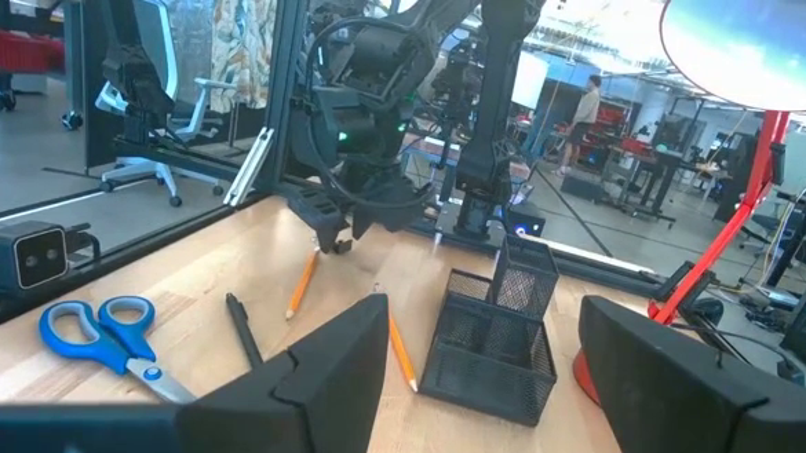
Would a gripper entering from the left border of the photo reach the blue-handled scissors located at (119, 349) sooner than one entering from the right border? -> yes
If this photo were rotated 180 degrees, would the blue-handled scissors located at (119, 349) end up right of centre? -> yes
